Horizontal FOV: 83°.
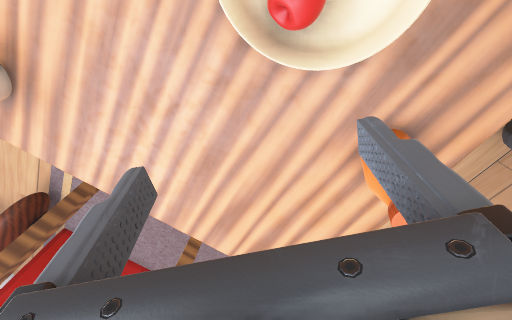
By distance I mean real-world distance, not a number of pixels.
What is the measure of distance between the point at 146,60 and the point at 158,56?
1.9 centimetres

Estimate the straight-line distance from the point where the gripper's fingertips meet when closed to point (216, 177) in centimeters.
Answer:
32.6

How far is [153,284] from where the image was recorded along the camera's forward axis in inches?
2.54

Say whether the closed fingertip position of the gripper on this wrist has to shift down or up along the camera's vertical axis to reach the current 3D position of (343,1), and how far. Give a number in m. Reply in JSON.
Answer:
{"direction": "up", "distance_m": 0.165}

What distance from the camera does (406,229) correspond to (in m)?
0.062

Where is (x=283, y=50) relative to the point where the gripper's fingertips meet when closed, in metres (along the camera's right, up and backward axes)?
(0.032, 0.118, -0.160)

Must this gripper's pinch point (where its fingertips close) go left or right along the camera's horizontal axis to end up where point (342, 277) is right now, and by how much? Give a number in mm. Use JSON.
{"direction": "right", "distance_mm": 19}

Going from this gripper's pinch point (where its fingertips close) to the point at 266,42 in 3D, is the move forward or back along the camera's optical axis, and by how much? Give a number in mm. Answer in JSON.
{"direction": "forward", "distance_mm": 158}

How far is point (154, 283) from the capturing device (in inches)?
2.54

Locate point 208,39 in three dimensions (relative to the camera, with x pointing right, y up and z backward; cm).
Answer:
(-5.9, 14.9, -35.8)

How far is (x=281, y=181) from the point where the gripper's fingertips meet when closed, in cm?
30.3

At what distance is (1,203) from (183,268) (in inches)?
98.65

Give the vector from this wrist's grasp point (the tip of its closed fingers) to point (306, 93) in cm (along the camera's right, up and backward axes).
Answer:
(6.7, 8.5, -21.7)

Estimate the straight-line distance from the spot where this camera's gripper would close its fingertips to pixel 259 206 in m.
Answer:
0.343

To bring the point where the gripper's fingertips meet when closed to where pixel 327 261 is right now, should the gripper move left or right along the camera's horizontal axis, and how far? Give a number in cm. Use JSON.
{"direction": "right", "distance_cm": 1.7}

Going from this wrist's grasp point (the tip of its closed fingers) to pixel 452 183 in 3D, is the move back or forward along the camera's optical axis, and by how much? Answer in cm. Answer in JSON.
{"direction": "back", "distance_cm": 6.5}

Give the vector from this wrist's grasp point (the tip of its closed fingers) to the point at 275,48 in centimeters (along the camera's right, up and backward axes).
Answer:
(2.4, 12.0, -15.9)

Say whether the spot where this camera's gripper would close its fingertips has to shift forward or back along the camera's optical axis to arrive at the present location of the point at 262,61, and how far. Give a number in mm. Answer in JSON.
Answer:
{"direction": "forward", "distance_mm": 207}

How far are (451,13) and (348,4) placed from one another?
0.105 m

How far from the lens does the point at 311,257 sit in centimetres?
6.1
